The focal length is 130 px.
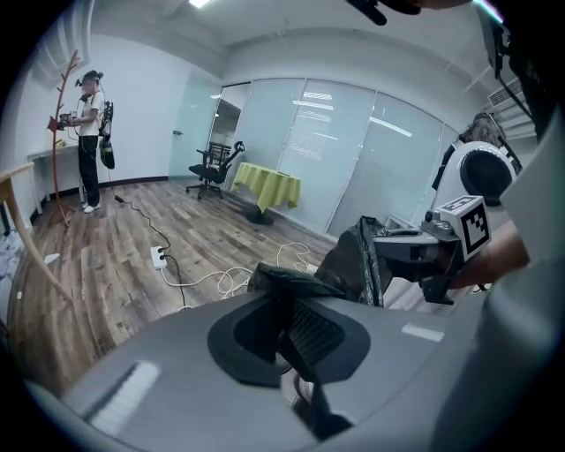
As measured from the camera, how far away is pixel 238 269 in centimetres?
99.8

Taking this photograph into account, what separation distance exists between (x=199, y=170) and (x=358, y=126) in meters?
2.594

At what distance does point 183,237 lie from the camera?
3.589 ft

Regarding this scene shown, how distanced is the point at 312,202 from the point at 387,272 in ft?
6.635

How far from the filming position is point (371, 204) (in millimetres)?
1708

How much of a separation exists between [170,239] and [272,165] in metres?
1.910

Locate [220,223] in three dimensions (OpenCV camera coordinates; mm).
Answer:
(-746, -7, 1542)

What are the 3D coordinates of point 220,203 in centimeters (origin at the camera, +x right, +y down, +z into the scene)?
(-102.2, -35.2, 210.1)

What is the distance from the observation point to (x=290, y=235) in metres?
1.810

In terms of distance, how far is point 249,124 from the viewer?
87.35 inches

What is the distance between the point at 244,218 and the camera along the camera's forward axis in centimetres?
187.0

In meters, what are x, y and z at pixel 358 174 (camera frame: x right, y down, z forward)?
(1.123, -0.725, 1.695)

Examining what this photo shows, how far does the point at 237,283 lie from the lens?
2.864ft

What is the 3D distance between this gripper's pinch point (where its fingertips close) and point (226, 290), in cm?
86.3

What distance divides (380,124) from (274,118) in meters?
1.724

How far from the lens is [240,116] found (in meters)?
2.252

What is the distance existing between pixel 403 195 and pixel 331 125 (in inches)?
57.59

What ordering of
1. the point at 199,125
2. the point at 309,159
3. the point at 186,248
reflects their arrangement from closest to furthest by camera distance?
the point at 186,248
the point at 309,159
the point at 199,125

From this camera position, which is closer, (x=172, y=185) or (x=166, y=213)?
(x=166, y=213)

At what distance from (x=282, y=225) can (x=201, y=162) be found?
275.2 cm

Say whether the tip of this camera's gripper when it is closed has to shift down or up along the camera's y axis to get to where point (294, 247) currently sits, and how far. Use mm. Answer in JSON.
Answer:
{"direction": "down", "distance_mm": 223}

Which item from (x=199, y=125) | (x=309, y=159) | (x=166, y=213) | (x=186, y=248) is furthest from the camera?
(x=199, y=125)

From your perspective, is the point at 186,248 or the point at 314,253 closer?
the point at 186,248

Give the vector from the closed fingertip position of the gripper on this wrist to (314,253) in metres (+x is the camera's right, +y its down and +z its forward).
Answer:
(0.397, 0.303, 1.447)

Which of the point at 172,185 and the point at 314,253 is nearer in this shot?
the point at 314,253

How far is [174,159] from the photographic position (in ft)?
7.505

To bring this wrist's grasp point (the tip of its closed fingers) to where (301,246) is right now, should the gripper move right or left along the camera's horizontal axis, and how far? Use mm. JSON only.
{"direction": "right", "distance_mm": 243}
